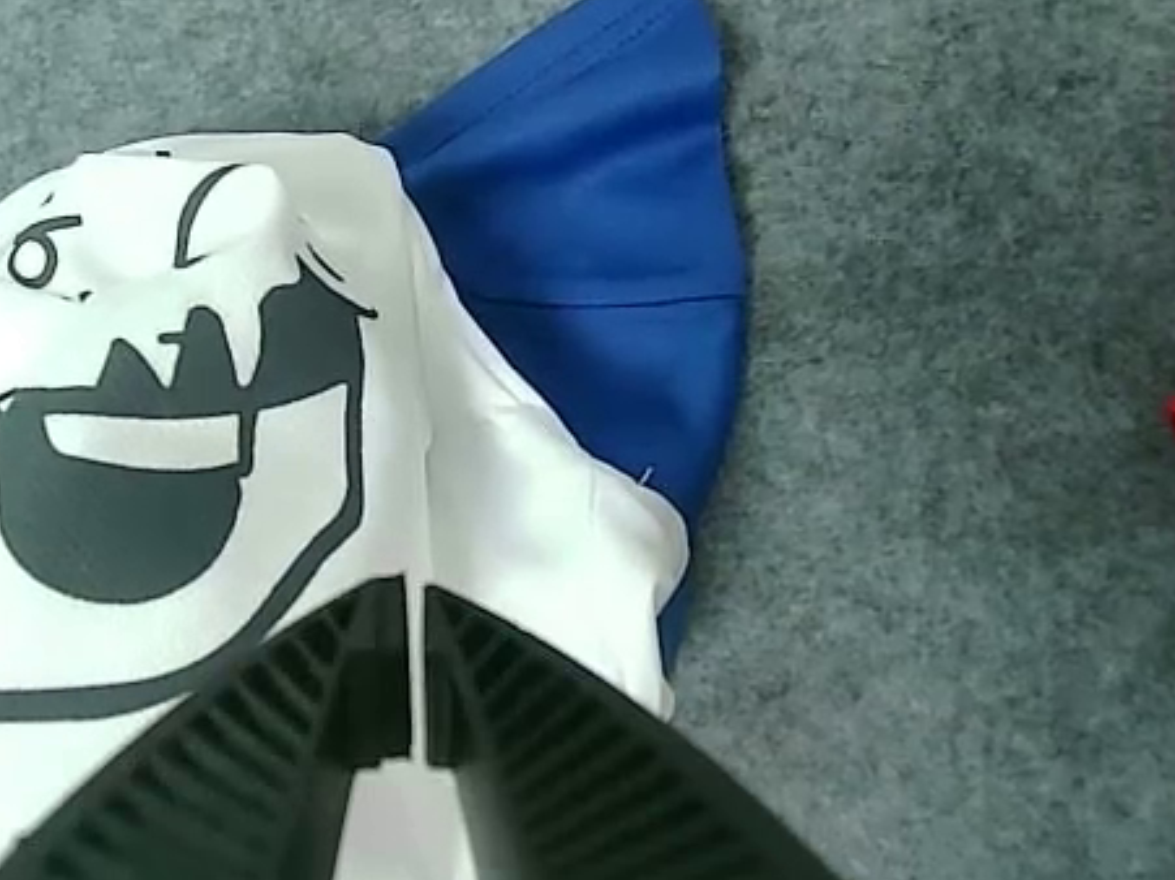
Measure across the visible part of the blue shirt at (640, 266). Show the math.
Physical size ≈ 10.5 cm
Edges: (526, 37), (726, 437)
Apparent size = sqrt((726 - 526)^2 + (437 - 37)^2) = 447 px
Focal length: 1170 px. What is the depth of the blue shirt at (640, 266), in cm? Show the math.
Distance = focal length * physical size / apparent size = 1170 * 10.5 / 447 = 27.5 cm
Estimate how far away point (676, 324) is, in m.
0.264
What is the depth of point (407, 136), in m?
0.282
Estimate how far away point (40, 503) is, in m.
0.182
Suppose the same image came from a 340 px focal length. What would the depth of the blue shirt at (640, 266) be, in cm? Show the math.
Distance = focal length * physical size / apparent size = 340 * 10.5 / 447 = 8.0 cm
